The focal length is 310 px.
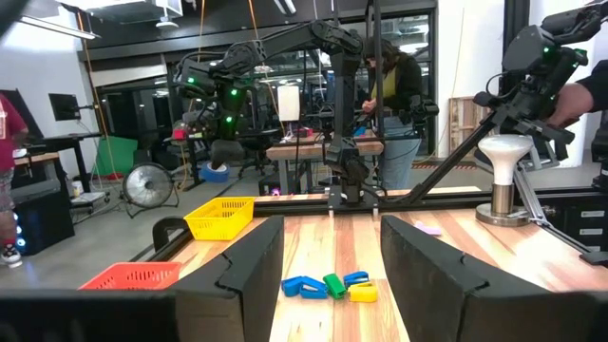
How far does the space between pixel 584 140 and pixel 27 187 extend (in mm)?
5911

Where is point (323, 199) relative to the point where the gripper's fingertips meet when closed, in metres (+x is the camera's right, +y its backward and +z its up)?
(0.038, -0.732, -0.049)

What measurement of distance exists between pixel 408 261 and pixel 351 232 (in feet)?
1.92

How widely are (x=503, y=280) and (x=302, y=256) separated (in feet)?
1.72

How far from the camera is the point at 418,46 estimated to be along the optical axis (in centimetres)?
459.8

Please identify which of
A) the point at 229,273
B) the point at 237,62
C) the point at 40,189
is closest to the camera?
the point at 229,273

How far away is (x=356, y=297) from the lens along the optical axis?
1.371ft

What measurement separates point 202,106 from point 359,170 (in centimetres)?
38.0

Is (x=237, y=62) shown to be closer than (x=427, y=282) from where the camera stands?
No

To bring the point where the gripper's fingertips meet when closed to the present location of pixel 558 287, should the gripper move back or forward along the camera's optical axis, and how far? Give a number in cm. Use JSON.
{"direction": "forward", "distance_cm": 30.3}

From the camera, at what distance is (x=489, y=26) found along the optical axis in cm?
421.3

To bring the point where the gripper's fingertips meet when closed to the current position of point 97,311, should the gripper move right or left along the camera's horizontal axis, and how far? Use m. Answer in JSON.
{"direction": "left", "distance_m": 0.034}

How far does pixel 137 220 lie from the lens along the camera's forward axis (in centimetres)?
347.2

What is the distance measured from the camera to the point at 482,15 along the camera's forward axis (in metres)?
4.22

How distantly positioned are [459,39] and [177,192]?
14.870ft

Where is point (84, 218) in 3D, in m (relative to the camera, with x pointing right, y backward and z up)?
(-2.667, -3.659, -0.530)

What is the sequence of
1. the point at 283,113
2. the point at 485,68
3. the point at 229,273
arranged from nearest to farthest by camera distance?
the point at 229,273
the point at 283,113
the point at 485,68

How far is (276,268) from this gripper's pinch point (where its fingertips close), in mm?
30

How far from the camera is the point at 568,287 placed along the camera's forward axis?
413 millimetres

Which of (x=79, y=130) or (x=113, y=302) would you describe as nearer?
(x=113, y=302)

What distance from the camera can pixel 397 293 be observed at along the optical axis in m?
0.09

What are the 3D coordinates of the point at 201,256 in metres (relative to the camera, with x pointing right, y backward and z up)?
(-0.202, -0.596, -0.161)

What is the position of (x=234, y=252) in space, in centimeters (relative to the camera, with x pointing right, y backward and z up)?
(-1.7, -7.4, -1.9)

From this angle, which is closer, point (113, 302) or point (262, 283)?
point (113, 302)

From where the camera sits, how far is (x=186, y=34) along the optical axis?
4.67m

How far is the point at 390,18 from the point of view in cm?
459.2

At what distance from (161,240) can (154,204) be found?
3.19 metres
